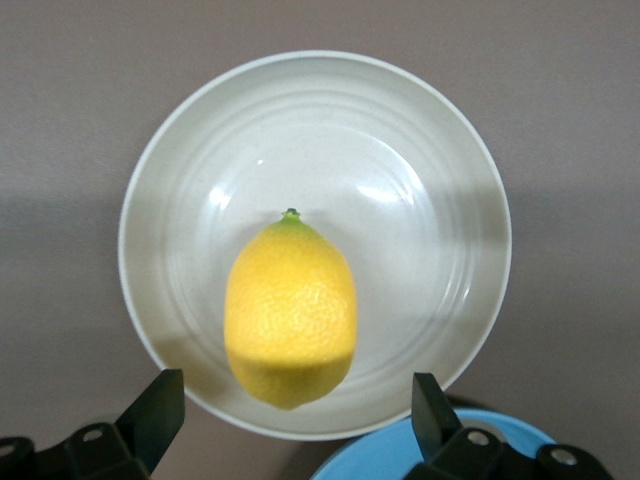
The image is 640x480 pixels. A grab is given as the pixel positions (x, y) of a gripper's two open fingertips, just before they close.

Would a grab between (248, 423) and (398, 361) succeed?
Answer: No

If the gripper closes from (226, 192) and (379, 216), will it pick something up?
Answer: No

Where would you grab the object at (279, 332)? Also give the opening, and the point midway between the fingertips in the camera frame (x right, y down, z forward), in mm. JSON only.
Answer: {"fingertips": [[203, 302], [374, 305]], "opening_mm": 80, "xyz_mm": [-15, 28, 182]}

